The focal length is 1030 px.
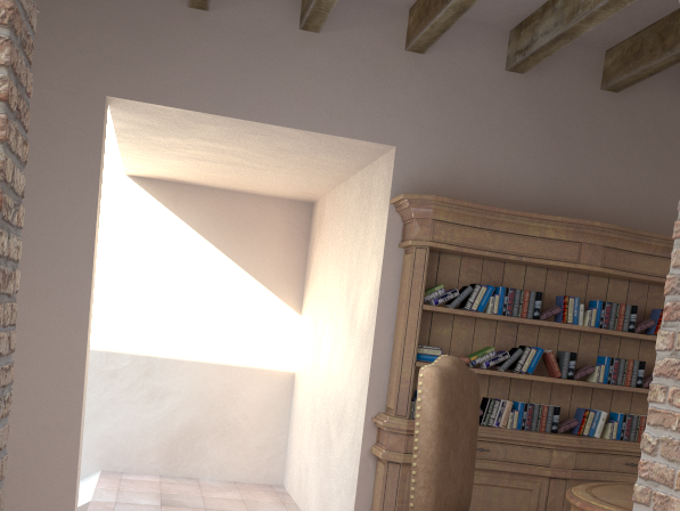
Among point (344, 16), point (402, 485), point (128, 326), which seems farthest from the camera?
point (128, 326)

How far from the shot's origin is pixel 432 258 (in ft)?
18.0

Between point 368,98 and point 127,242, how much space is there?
3.24 metres

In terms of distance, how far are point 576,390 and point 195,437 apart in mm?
3610

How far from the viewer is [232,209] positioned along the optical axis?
8.29 meters

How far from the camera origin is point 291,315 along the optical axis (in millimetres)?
8321

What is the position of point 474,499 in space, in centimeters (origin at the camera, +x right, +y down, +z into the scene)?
(69, 124, 523)

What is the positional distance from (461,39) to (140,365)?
151 inches

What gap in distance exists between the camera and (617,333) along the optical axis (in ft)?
17.7

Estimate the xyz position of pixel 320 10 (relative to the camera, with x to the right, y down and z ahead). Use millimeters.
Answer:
(-77, -1080, 5114)

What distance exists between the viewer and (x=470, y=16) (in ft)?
18.1

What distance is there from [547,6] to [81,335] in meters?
2.71

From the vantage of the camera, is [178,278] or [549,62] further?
[178,278]

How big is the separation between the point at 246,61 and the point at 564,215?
1.80 metres

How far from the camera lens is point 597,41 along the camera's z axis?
560cm

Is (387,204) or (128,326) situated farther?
(128,326)

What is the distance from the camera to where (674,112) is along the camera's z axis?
5.79m

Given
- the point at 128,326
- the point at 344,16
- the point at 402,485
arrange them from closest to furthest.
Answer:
the point at 402,485 < the point at 344,16 < the point at 128,326

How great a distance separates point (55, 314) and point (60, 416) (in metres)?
0.50

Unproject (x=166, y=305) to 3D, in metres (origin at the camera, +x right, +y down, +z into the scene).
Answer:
(-1.33, 0.39, 8.16)

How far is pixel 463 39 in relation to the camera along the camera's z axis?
561 centimetres

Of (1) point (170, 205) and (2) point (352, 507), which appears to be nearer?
(2) point (352, 507)

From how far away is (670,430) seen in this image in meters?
2.85
